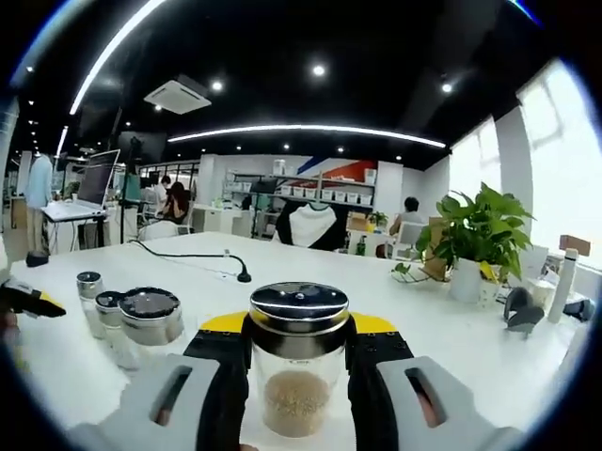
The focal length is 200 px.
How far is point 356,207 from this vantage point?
4.755m

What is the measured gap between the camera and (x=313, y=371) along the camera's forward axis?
8.2 cm

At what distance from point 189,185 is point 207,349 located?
237.63 inches

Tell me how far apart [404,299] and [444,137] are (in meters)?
4.348

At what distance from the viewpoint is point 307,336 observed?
8.1cm

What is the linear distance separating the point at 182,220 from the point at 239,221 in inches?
67.86

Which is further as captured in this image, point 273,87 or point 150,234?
point 273,87

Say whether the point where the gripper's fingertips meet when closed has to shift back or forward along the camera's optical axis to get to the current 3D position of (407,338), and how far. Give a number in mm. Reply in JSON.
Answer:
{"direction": "forward", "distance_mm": 147}

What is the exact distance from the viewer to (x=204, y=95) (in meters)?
2.395

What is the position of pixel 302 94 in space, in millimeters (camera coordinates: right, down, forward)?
(53, -2193, 2811)

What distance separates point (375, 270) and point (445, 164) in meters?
4.062

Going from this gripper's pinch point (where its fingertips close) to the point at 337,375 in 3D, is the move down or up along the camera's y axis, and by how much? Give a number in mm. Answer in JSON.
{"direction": "down", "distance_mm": 34}

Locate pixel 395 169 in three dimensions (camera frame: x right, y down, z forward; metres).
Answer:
(2.541, -1.471, 4.673)

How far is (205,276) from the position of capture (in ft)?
1.535

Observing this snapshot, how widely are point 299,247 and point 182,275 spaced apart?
2.255 ft

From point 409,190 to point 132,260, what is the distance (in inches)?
216.46

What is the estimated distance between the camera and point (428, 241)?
1.660 ft

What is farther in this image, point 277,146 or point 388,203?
point 277,146

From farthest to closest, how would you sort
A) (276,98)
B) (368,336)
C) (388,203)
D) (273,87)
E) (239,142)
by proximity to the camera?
(239,142), (388,203), (276,98), (273,87), (368,336)

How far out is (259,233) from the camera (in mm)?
5009

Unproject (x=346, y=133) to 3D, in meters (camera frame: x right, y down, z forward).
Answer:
(1.113, -2.150, 4.237)

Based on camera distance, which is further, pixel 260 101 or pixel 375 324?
pixel 260 101

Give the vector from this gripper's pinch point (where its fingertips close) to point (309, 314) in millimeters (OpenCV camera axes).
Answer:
(-6, -13, -40)

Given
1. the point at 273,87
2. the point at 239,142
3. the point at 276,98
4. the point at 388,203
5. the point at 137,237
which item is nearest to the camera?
the point at 137,237

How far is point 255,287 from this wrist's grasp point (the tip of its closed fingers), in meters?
0.362

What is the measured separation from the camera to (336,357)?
8.8cm

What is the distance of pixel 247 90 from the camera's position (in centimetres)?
274.5
